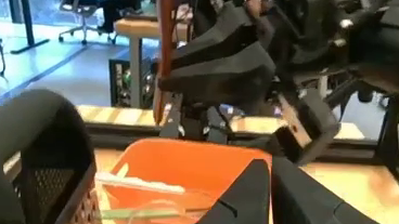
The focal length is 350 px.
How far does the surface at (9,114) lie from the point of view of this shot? About 20.3 centimetres.
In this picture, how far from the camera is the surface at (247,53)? About 25.1 centimetres.
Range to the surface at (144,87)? About 217.5 centimetres.
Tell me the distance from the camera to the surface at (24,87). About 339.5 centimetres.
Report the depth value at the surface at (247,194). About 7.8 centimetres.
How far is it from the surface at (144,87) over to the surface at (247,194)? About 213.0 centimetres.
